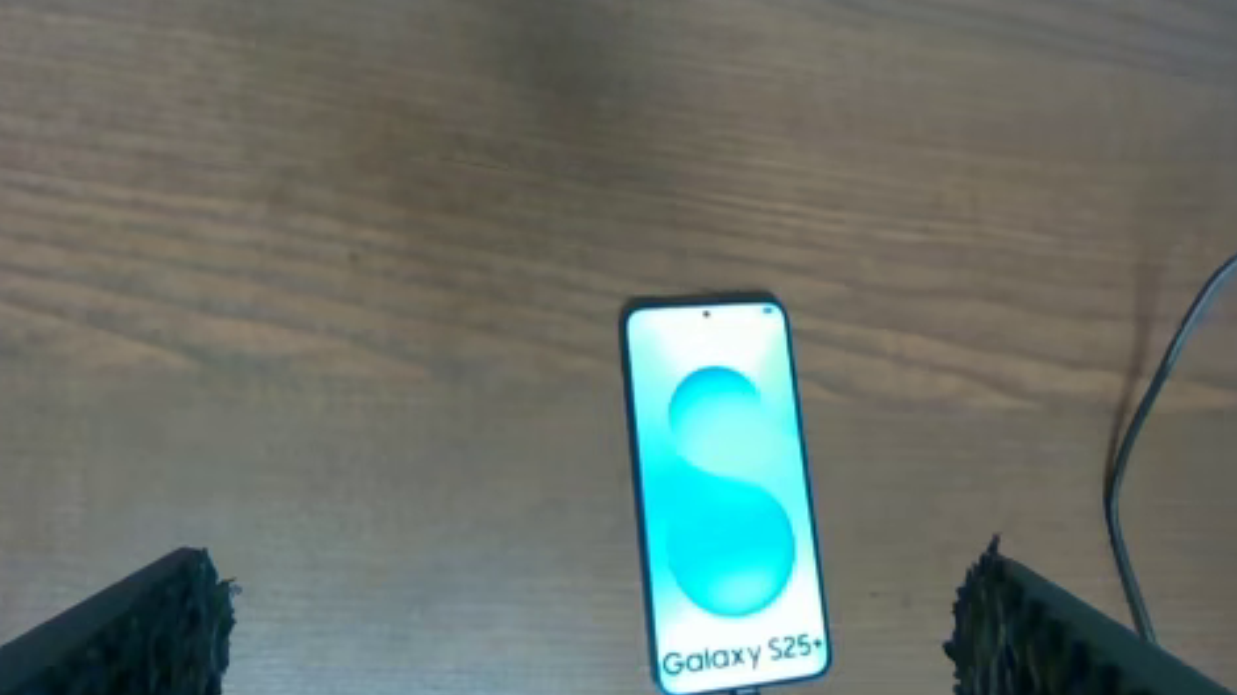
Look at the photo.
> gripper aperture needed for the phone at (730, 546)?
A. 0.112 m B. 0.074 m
B
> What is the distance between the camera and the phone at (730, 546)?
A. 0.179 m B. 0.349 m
B
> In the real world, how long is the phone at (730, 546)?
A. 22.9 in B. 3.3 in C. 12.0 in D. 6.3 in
D
